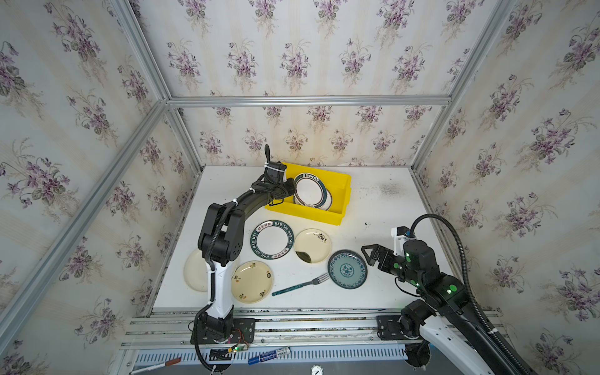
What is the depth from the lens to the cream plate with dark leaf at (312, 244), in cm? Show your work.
True span ≈ 14.7 cm
Edge pixels: (300, 232), (325, 257)
Span in the image = sqrt((325 - 300)^2 + (257 - 232)^2) = 35 px
Focal length ≈ 230 px
Depth = focal length * true span / span in the image = 230 * 14.7 / 35 = 96.6 cm
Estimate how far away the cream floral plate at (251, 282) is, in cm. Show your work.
True span ≈ 15.0 cm
Edge pixels: (251, 260), (251, 303)
Span in the image = 303 - 260 = 43 px
Depth = focal length * true span / span in the image = 230 * 15.0 / 43 = 80.2 cm
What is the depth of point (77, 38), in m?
0.596
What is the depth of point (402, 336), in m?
0.730
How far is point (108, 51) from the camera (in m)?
0.688
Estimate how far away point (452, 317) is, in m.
0.506
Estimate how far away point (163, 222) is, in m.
0.961
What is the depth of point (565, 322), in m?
0.587
